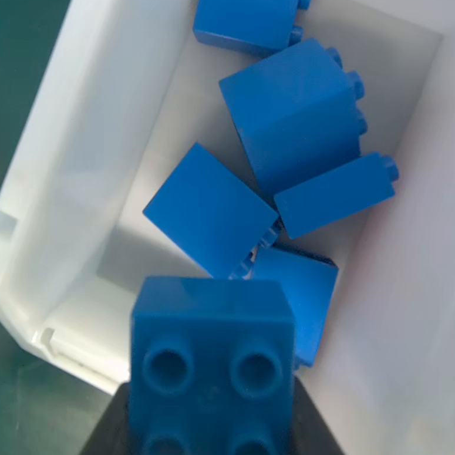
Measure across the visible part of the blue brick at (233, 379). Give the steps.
Real span ≈ 3.0 cm
Edges: (130, 374), (294, 382)
Apparent span = √((294 − 130)² + (382 − 374)²) = 164 px
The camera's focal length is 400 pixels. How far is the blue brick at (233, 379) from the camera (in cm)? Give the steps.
Depth = focal length × real span ÷ apparent span = 400 × 3.0 ÷ 164 = 7.3 cm
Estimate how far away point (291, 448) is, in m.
0.075
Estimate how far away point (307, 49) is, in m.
0.134
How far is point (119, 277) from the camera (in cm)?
17.3
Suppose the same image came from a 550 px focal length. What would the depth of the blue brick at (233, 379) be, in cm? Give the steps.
Depth = focal length × real span ÷ apparent span = 550 × 3.0 ÷ 164 = 10.1 cm
